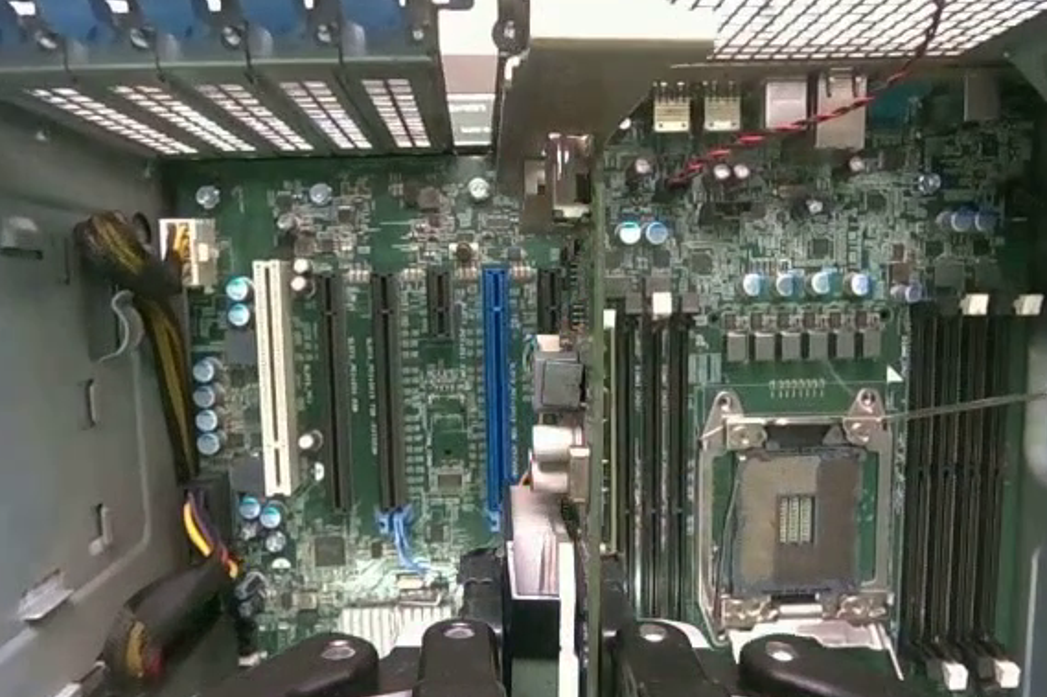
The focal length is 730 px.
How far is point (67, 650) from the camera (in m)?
0.200
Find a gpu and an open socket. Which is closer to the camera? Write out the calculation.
Gpu: pixel (540, 596), depth: about 12.1 cm
Open socket: pixel (797, 514), depth: about 28.2 cm
Compare the depths: 12.1 < 28.2
Answer: gpu
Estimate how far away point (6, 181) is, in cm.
17.9
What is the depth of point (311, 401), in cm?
27.4
